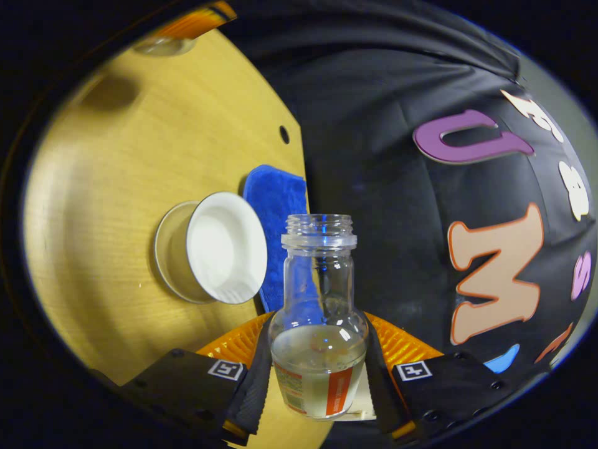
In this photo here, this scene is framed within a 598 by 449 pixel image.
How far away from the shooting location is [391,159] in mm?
449

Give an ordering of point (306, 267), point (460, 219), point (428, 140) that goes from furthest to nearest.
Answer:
point (428, 140) > point (460, 219) > point (306, 267)

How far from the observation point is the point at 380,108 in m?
0.419

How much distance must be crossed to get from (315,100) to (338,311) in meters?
0.597

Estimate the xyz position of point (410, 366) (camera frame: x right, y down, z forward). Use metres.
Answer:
(0.045, 0.070, 0.054)

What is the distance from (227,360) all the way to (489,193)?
0.575m

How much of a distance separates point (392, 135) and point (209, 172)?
46.0 centimetres

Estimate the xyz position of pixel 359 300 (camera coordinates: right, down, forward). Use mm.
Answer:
(148, 219, 449)

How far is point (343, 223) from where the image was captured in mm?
103

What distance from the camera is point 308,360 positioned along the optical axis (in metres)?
0.083

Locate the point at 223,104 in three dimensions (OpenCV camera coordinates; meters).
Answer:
(-0.143, -0.242, 0.277)

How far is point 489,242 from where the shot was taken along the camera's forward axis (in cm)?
29.9

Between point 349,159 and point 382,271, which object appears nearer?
point 382,271

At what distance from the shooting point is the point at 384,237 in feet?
1.441

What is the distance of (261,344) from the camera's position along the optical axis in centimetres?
9.2

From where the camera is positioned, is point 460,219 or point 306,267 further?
point 460,219

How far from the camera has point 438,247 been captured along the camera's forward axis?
1.210 ft

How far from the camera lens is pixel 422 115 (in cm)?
40.1

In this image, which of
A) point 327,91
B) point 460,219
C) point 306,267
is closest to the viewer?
point 306,267

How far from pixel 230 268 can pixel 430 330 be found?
486 mm

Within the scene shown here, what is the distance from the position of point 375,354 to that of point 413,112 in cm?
61.9

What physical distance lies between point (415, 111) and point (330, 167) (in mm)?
325

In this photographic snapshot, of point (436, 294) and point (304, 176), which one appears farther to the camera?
point (304, 176)
